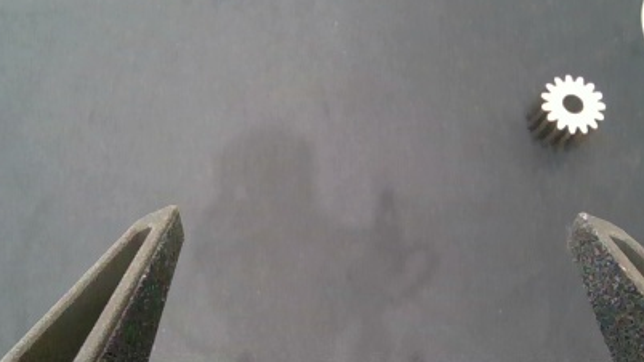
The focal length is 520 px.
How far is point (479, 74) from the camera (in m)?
0.376
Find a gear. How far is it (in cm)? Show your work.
Pixel: (566, 114)
Edges: (551, 143), (585, 82)
Span in the image = sqrt((585 - 551)**2 + (143 - 82)**2) = 70 px
True span ~ 4.6 cm
Depth = focal length * true span / span in the image = 520 * 4.6 / 70 = 34.2 cm
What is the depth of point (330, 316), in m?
0.324
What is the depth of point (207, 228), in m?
0.335
